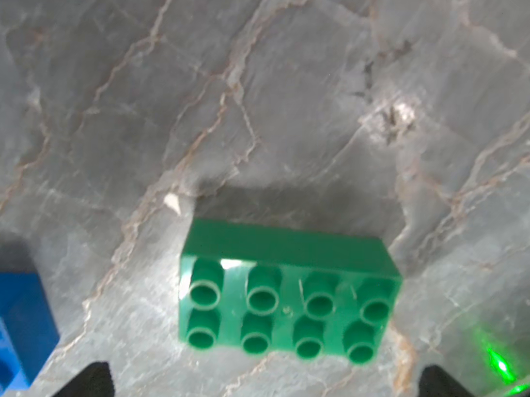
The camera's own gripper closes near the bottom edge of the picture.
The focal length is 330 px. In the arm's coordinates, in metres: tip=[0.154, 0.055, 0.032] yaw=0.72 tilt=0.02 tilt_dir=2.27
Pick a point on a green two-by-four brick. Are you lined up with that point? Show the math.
Green two-by-four brick: pixel (288, 300)
Spot straight below the gripper: (272, 349)
Gap right in the image ≈ 0.004 m
Gap up in the image ≈ 0.019 m
Image right, in the arm's axes = (cos(yaw), sin(yaw)) = (cos(0.72), sin(0.72)) = (0.752, 0.659)
Image up, in the arm's axes = (-sin(yaw), cos(yaw)) = (-0.659, 0.752)
Move = gap right × image right + gap up × image up = 0.004 × (0.752, 0.659) + 0.019 × (-0.659, 0.752) = (-0.010, 0.017) m
New position = tip + move = (0.154, 0.055) + (-0.010, 0.017) = (0.144, 0.072) m
Distance to move = √((-0.010)² + 0.017²) = 0.01972 m
Lined up (within 0.02 m)? 0.01972 < 0.02, so yes
